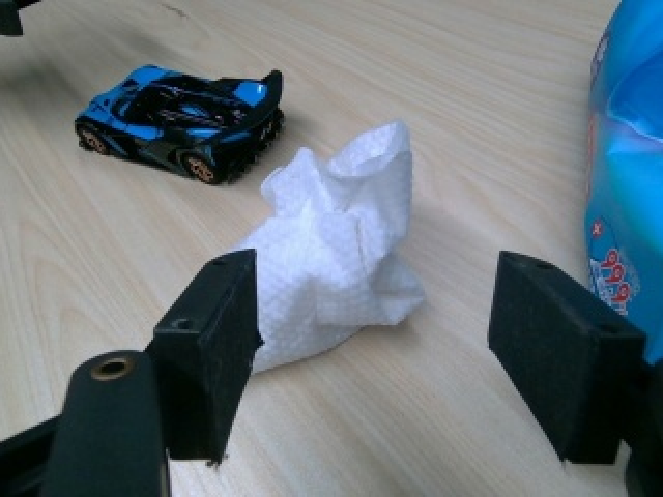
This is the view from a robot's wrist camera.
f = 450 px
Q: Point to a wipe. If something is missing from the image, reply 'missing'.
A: (338,249)
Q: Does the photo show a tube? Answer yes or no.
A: No.
